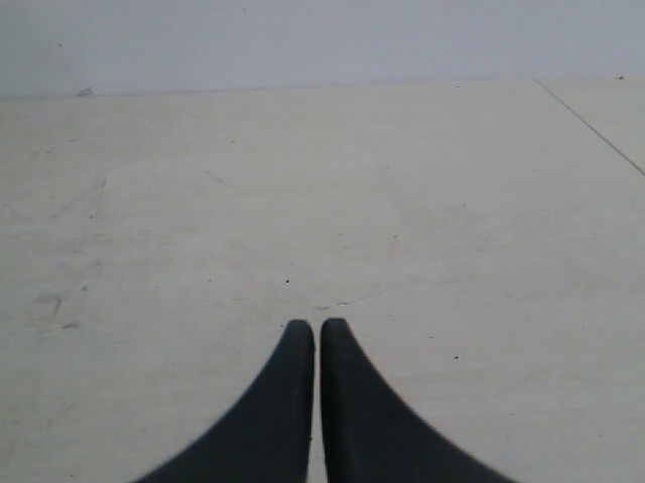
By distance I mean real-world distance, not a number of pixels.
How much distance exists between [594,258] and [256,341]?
0.264m

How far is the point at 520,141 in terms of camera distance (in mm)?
539

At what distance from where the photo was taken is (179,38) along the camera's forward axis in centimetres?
61.2

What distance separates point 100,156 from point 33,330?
0.237 metres

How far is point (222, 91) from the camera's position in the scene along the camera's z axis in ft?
2.162

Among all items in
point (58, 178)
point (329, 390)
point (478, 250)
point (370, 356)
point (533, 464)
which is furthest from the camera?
point (58, 178)

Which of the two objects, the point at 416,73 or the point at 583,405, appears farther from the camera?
the point at 416,73

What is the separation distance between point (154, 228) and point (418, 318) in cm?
23.1

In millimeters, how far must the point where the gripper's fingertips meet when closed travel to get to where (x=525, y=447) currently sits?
201

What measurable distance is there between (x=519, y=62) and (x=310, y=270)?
0.472 meters

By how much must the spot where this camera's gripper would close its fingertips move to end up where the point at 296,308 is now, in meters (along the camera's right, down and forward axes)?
(-0.016, 0.029, 0.226)

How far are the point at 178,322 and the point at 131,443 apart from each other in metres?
0.085

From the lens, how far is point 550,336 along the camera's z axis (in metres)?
0.325

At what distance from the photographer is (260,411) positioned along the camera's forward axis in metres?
0.078

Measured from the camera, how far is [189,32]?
608 millimetres

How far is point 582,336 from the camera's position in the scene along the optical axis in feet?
1.064

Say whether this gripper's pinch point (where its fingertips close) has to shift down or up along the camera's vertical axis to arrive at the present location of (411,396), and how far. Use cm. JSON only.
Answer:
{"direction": "down", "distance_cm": 7.0}

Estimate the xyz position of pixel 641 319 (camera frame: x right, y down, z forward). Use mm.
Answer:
(215, 66, 336)

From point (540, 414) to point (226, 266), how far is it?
0.232 metres

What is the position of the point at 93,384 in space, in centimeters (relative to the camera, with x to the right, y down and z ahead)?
(-13.6, 9.8, 29.8)

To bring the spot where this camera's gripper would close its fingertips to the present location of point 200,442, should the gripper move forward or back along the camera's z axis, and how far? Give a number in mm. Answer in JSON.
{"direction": "back", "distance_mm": 50}

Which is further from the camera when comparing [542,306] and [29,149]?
[29,149]

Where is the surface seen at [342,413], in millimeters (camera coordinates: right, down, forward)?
(3, 30, 78)

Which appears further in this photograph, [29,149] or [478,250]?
[29,149]

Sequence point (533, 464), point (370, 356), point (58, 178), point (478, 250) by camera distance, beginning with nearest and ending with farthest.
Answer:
point (533, 464) < point (370, 356) < point (478, 250) < point (58, 178)

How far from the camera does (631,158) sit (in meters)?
0.509

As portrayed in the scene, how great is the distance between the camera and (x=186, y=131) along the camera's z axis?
56.6 centimetres
